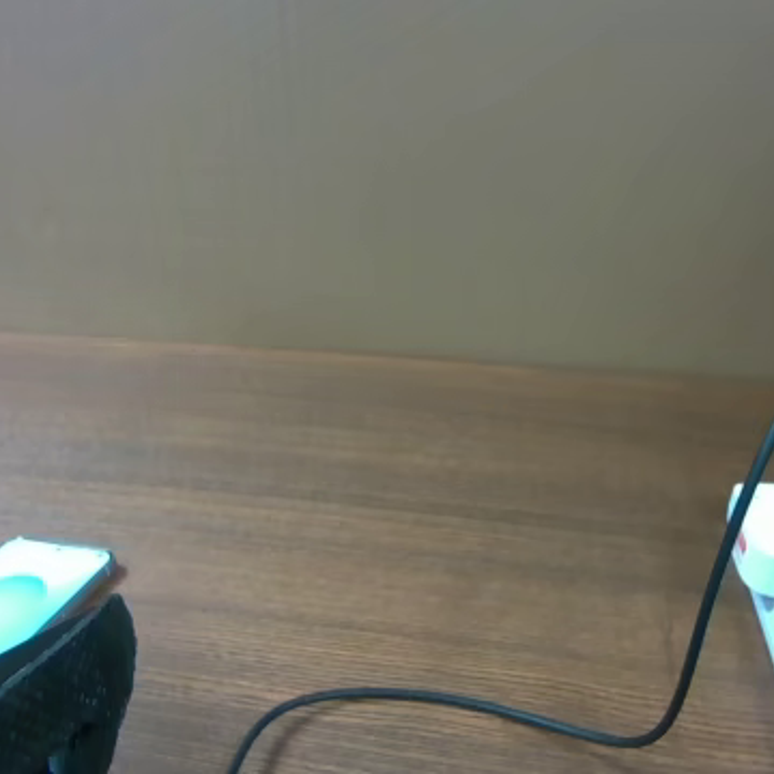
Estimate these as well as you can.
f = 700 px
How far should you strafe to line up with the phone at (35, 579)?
0.227 metres left
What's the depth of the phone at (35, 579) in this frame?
About 0.358 metres
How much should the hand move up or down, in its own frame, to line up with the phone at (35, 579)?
0.169 metres down
